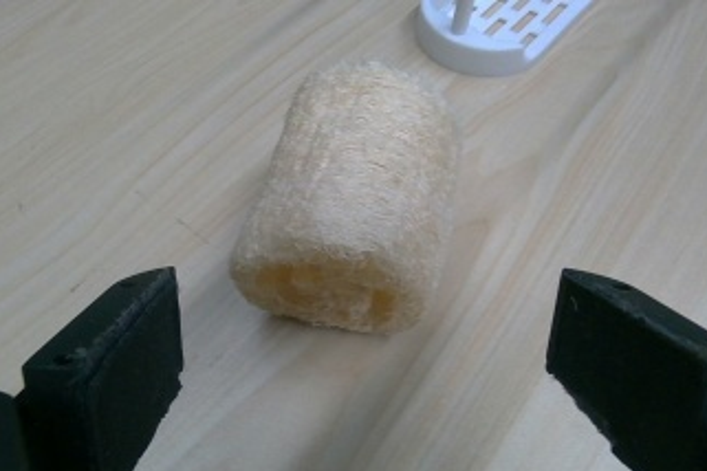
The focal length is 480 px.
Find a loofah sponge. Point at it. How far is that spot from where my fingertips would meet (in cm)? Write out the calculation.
Where the fingertips would meet: pixel (367, 291), depth ≈ 11.2 cm
Loofah sponge: pixel (353, 199), depth ≈ 12.8 cm
Ahead = object depth − fingertip depth = 12.8 − 11.2 = 1.6 cm
Right of the fingertips ≈ -0.2 cm
Down from the fingertips ≈ -2.4 cm
Straight-line distance = √(ahead² + right² + down²) = √(1.6² + (-0.2)² + (-2.4)²) = 2.9 cm
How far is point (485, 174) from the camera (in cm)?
20.4
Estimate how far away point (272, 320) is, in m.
0.176
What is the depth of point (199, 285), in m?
0.185
